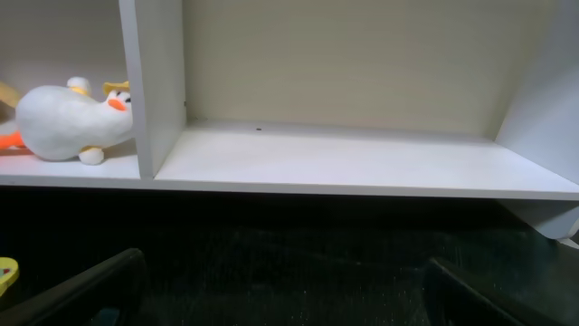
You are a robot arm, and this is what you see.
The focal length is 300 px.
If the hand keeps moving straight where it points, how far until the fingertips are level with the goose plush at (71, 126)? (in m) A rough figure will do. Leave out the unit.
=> 0.19
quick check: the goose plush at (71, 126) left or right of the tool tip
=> left
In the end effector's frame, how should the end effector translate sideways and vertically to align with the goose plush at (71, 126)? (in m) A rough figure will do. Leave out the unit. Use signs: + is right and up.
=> -0.22, -0.03
